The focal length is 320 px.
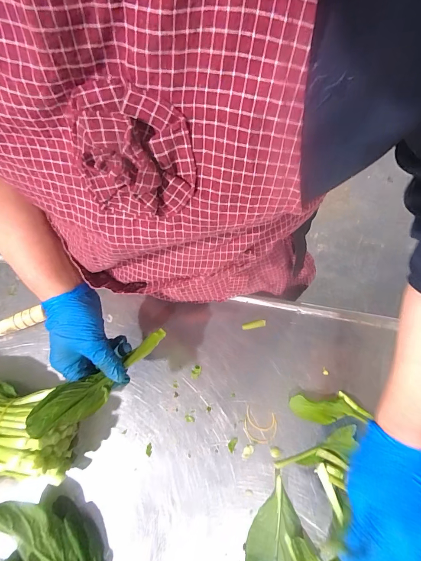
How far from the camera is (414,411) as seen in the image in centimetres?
28.8

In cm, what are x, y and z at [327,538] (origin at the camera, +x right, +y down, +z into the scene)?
(13.9, 30.6, 38.1)

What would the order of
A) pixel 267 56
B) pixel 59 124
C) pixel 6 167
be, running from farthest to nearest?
pixel 6 167 > pixel 59 124 > pixel 267 56

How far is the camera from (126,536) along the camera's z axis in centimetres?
40.5

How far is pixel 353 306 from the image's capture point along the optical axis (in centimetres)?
134.6

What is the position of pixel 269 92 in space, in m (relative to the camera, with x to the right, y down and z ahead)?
(0.027, -0.087, 0.149)

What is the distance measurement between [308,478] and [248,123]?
426 mm

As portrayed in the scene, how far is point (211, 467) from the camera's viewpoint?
42.4 centimetres

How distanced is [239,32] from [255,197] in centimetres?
8.0

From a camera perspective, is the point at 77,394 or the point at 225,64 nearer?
the point at 225,64

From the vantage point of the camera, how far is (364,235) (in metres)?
1.408

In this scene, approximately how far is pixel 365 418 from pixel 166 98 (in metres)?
0.430

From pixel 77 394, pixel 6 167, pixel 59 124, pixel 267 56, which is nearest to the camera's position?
pixel 267 56

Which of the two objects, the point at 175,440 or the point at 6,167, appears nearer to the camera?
the point at 6,167

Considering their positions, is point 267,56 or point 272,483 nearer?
point 267,56

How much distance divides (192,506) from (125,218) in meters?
0.386

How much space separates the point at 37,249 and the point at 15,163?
0.511 ft

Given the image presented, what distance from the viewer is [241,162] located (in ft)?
0.568

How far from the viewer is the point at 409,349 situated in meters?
0.286

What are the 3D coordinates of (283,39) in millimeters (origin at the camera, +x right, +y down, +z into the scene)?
(30, -100, 133)

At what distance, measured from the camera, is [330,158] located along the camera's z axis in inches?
7.04

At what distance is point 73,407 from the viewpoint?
33.4 centimetres

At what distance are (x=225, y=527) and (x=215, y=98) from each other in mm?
464
